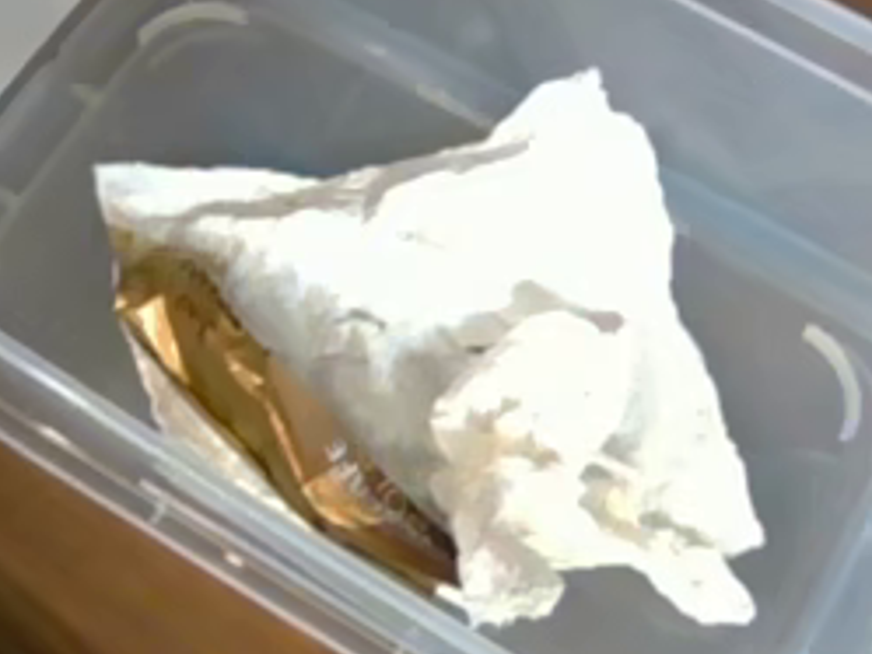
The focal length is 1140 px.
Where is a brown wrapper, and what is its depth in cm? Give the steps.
Location: (176, 316)
Edge pixels: (239, 447), (304, 388)
Apparent span = sqrt((304 - 239)**2 + (447 - 388)**2) = 88 px
Physical span ~ 2.6 cm
Distance = focal length * physical span / apparent span = 1140 * 2.6 / 88 = 33.7 cm
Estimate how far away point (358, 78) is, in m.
0.400
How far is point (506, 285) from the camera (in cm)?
35.5
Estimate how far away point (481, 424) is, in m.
0.324
